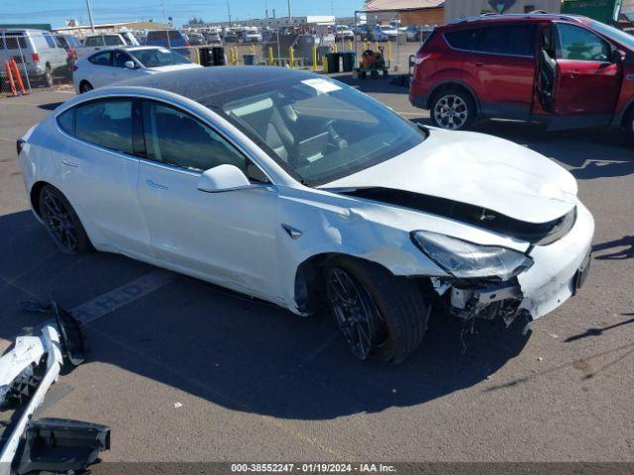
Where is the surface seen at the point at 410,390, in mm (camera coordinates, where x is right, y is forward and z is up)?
(530, 3213, -866)

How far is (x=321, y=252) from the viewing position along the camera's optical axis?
3.24 meters

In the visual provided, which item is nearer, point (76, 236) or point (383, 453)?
point (383, 453)

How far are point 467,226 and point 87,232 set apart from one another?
10.9 feet

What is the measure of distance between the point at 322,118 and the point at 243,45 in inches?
1909

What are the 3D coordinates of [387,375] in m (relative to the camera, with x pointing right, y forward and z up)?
(0.42, 3.34, -0.81)

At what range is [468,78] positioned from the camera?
29.5 feet

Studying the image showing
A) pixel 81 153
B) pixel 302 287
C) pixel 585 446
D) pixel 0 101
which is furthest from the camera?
pixel 0 101

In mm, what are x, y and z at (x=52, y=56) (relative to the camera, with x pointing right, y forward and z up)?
(-9818, 21109, 6724)

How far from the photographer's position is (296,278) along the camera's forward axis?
3.47 m

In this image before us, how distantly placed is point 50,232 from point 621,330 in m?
4.84

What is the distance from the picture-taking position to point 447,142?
4180 mm

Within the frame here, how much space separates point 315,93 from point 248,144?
1046 millimetres

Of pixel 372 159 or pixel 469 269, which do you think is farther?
pixel 372 159

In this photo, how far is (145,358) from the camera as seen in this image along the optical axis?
370 centimetres

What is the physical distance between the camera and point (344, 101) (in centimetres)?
450

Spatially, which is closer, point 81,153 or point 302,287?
point 302,287

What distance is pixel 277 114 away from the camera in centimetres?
396

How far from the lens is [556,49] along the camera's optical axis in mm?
8234

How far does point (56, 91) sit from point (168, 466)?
20435 mm

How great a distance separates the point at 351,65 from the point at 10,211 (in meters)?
16.5

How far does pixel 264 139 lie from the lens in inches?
145

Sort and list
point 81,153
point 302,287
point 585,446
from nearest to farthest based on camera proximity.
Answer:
point 585,446
point 302,287
point 81,153
